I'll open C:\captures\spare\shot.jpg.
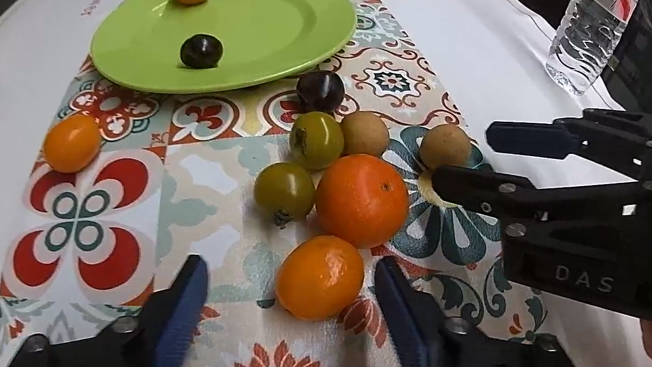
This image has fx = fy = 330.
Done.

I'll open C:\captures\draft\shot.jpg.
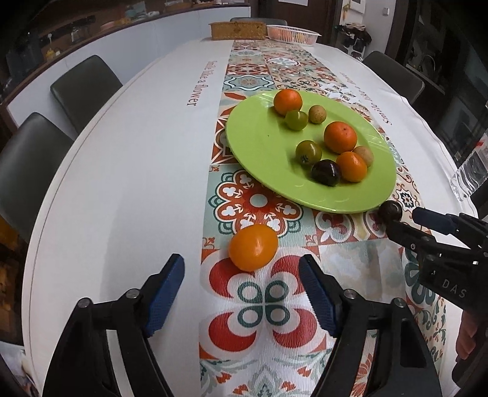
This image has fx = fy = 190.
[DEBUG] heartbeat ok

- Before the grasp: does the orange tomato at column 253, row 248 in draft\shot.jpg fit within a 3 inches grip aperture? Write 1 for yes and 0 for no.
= 1
